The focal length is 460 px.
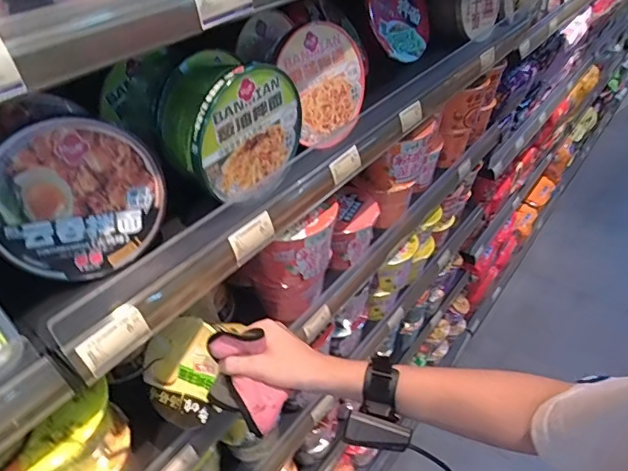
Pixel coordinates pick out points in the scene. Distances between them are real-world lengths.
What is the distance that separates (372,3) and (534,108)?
2.941 feet

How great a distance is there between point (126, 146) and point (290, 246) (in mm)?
272

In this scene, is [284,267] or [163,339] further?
[284,267]

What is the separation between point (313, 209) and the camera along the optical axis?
0.686 m

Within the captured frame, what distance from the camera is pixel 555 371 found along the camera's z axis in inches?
85.84

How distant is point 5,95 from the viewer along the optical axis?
0.311 m

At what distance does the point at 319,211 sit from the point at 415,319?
736 millimetres

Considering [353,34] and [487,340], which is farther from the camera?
[487,340]

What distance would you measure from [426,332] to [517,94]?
2.508 feet

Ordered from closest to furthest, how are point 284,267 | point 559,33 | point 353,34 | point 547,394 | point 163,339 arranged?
point 547,394
point 163,339
point 284,267
point 353,34
point 559,33

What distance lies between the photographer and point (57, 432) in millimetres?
487

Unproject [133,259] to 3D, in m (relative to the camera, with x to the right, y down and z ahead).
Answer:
(-0.192, 0.025, 0.497)

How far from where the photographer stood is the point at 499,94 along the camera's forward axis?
1194mm

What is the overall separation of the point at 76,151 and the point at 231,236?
184 mm

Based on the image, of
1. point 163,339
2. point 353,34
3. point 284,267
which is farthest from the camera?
point 353,34

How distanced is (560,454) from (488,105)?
95.3 cm

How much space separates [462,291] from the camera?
161.6 centimetres

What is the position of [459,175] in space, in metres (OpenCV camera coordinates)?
(0.362, -0.149, 1.143)

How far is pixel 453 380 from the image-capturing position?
48.6 centimetres

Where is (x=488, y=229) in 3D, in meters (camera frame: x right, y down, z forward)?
(0.622, -0.020, 1.640)

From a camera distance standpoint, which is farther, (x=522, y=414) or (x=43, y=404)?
(x=43, y=404)

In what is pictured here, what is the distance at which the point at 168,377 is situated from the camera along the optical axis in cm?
59.6

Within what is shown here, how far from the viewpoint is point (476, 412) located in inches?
18.77
